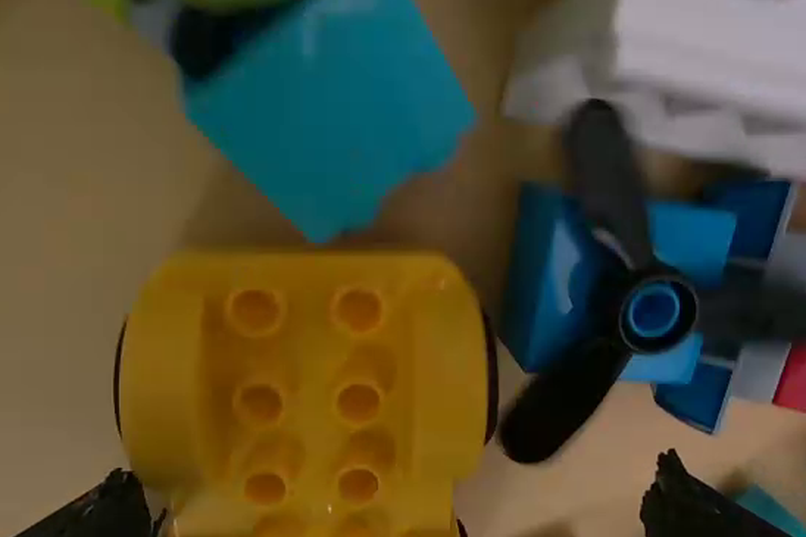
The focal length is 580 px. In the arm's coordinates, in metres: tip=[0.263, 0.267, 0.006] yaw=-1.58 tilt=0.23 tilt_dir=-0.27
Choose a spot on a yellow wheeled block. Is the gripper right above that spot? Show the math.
Yellow wheeled block: pixel (346, 439)
Spot straight below the gripper: (389, 503)
Gap right in the image ≈ -0.006 m
Gap up in the image ≈ 0.013 m
Image right, in the arm's axes = (cos(yaw), sin(yaw)) = (cos(-1.58), sin(-1.58)) = (-0.009, -1.000)
Image up, in the arm's axes = (-sin(yaw), cos(yaw)) = (1.000, -0.009)
Move = gap right × image right + gap up × image up = -0.006 × (-0.009, -1.000) + 0.013 × (1.000, -0.009) = (0.013, 0.006) m
Goal = tip + move = (0.263, 0.267) + (0.013, 0.006) = (0.276, 0.273) m
Distance to move = √(0.013² + 0.006²) = 0.014 m
Lined up (within 0.02 m)? 0.014 < 0.02, so yes
